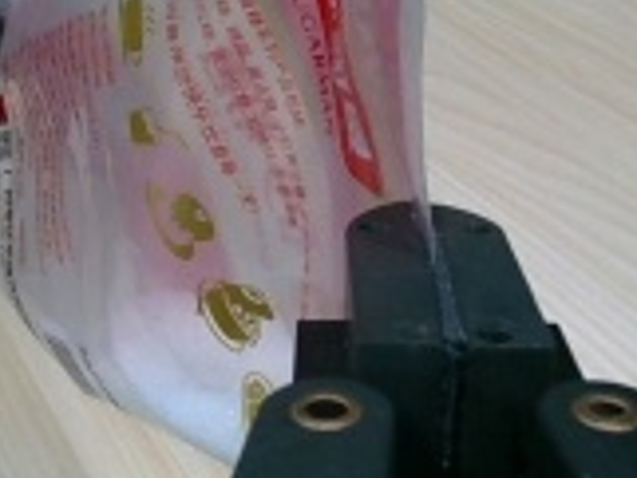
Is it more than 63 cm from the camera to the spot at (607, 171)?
no
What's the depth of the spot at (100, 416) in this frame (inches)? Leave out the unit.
13.9
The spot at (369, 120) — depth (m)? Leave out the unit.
0.104
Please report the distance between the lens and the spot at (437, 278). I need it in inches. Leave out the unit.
3.6
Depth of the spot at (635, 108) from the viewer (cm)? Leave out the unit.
43.6
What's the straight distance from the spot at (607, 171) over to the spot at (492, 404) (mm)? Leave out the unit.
357
